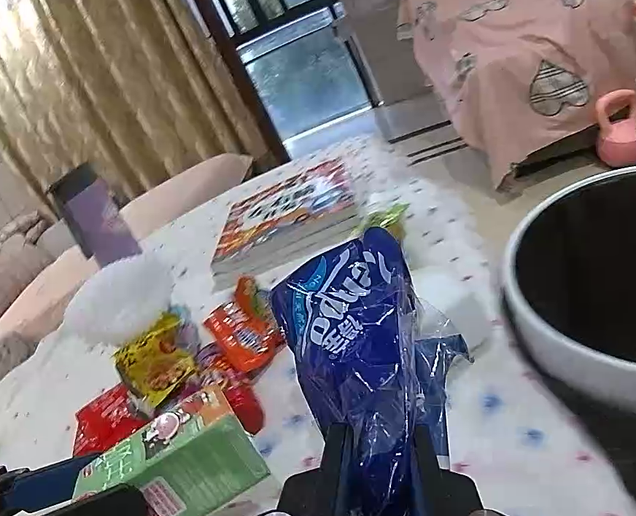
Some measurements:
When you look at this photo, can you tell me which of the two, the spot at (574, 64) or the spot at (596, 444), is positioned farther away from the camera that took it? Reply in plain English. Between the spot at (596, 444) and the spot at (574, 64), the one that lies farther from the camera is the spot at (574, 64).
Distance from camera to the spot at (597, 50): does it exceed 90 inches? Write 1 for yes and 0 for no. 0
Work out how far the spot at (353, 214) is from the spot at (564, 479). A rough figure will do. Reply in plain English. The Euclidean distance from the spot at (353, 214) to the spot at (564, 479) measures 12 inches.
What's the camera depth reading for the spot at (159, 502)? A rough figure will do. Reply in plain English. The depth of the spot at (159, 502) is 6 inches.
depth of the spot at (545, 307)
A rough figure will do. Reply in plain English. Relative to the camera, the spot at (545, 307) sits at a depth of 10 inches.
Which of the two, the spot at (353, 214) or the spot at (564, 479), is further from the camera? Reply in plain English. Between the spot at (353, 214) and the spot at (564, 479), the more distant from the lens is the spot at (353, 214).
